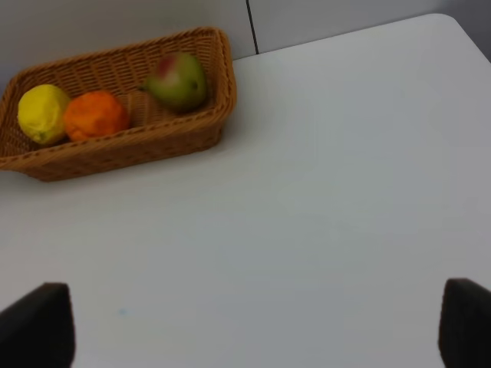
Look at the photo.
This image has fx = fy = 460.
Depth-wise, along the approach, the shallow orange-tan wicker basket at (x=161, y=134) lies in front of the fingers by 0.379 metres.
Aligning the TCP with the shallow orange-tan wicker basket requires a shift to the left.
